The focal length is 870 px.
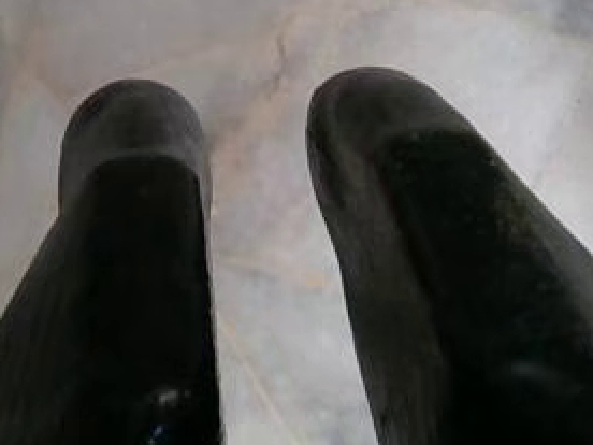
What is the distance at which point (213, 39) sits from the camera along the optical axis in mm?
657

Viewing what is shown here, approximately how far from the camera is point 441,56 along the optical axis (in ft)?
2.231

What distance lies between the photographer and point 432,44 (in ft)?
2.228

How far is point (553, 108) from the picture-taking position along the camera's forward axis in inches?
27.30

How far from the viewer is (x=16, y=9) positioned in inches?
25.07

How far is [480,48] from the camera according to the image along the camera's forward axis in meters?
0.684

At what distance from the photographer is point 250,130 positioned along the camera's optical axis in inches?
26.12

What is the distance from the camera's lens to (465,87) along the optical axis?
0.683 metres

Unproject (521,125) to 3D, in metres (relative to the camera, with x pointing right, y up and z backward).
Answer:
(0.170, 0.076, -0.691)

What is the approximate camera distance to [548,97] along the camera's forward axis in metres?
0.693

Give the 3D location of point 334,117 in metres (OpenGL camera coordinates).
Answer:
(0.004, 0.013, -0.104)
